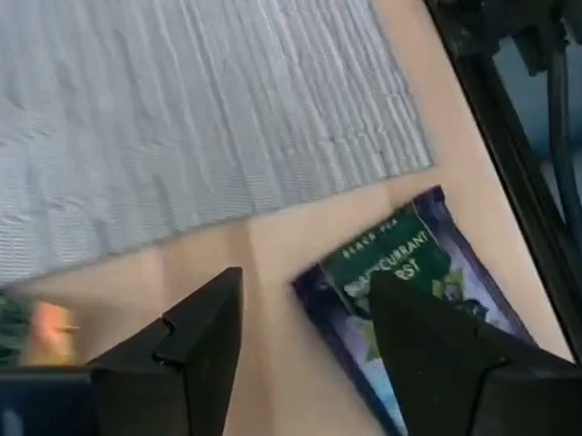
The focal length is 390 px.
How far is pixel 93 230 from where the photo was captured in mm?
111

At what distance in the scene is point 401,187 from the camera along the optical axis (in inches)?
5.59

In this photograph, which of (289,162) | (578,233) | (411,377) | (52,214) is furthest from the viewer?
(578,233)

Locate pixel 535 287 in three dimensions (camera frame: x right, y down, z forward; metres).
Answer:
(0.090, 0.026, 0.146)

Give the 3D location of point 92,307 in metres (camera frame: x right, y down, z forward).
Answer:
(-0.055, 0.025, 0.106)

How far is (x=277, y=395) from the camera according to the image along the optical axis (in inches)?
4.46

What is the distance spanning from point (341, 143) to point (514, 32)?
8.5 centimetres

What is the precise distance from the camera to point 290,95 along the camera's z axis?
14.0 cm

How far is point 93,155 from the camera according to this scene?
4.58 inches

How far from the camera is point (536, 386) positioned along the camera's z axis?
0.165ft

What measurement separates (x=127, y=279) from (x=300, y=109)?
80 mm

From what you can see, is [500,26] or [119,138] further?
[500,26]

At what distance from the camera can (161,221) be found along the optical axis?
0.384 ft

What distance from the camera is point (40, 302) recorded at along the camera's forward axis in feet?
0.339

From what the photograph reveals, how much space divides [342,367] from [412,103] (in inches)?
3.97

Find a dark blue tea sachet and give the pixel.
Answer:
(421, 285)

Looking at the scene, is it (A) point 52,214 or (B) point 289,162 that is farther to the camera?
(B) point 289,162

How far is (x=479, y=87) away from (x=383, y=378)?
0.118 m
